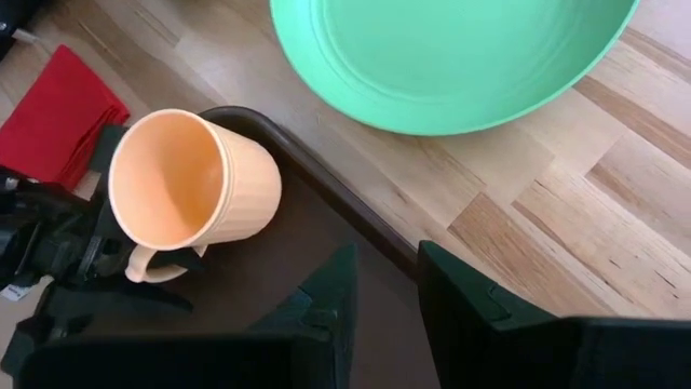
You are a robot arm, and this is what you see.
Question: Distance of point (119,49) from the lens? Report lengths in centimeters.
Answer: 35.1 cm

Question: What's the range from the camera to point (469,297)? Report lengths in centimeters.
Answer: 6.7 cm

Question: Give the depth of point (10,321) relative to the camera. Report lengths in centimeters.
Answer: 35.4 cm

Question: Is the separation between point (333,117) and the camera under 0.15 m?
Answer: no

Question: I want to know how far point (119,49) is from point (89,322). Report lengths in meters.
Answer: 0.266 m

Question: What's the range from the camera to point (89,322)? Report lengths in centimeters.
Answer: 24.7 cm

